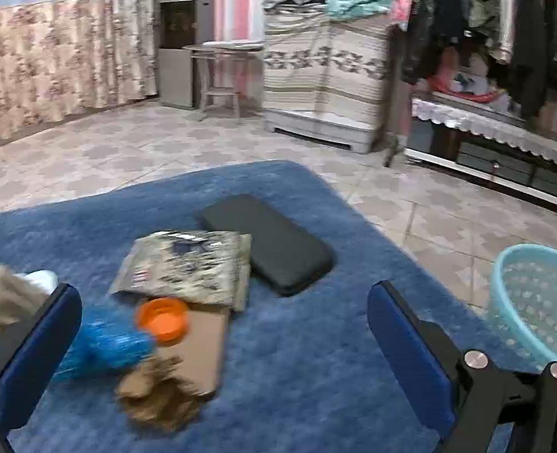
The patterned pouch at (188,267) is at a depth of 32 centimeters.
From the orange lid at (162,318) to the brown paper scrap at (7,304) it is 13 centimeters.
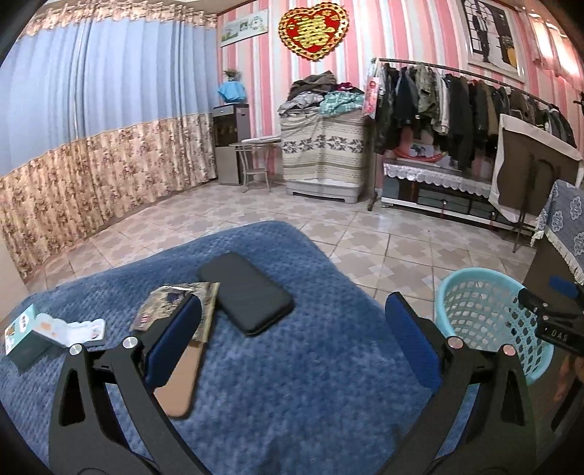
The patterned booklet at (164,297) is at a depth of 28 centimeters.
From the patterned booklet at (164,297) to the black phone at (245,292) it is 12 centimeters.
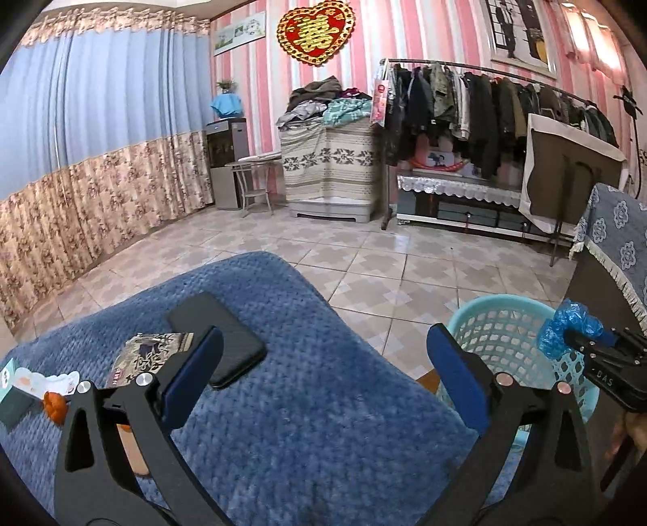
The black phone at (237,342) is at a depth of 26 centimeters.
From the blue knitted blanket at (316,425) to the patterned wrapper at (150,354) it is 21 centimeters.
